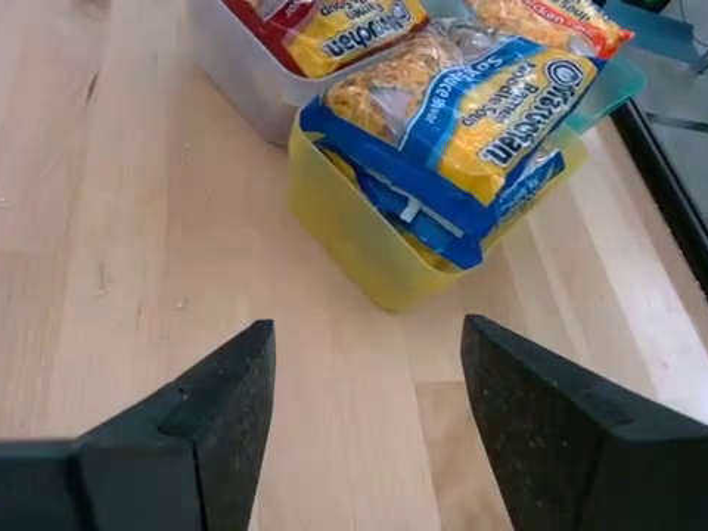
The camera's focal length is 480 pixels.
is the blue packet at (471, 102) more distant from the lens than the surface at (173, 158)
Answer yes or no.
No
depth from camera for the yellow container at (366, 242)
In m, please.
0.267
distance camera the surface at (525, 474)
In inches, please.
3.2
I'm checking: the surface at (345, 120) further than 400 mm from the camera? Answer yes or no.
No
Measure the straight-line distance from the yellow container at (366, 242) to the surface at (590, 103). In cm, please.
23.9
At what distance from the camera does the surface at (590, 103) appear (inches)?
15.0
